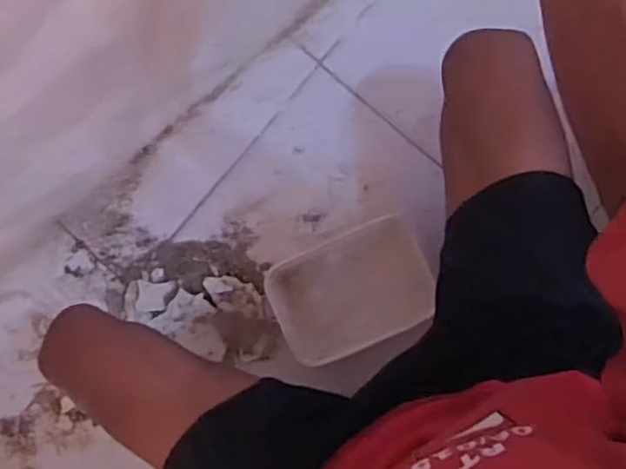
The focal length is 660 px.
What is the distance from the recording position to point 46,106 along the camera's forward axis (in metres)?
0.638

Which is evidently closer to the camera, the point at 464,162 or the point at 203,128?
the point at 464,162

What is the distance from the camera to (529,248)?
1.921 feet

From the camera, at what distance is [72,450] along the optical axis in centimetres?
92.9

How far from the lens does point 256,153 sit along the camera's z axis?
0.891 meters

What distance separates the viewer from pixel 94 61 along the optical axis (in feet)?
2.038

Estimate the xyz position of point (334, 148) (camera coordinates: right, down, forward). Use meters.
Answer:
(0.028, -0.113, 0.874)

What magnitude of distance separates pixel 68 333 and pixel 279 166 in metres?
0.345

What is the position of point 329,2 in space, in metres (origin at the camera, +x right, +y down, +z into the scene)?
(0.022, -0.315, 0.894)

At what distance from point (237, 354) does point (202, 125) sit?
31.7 centimetres

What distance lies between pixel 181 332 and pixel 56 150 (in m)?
0.295

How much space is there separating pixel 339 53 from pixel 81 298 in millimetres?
493

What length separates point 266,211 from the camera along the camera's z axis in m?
0.894

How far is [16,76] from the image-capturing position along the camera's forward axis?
0.564 metres

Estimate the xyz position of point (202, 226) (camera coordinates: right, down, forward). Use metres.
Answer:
(-0.152, -0.011, 0.903)

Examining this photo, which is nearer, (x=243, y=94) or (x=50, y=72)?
(x=50, y=72)

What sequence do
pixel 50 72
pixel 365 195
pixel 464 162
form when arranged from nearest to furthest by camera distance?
1. pixel 50 72
2. pixel 464 162
3. pixel 365 195

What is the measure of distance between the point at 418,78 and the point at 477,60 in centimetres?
22.9

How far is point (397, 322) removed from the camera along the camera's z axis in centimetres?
84.9

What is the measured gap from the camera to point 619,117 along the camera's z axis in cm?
34.5

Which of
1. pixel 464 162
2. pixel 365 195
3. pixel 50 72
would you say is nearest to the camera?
pixel 50 72

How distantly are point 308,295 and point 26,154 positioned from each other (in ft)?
1.276
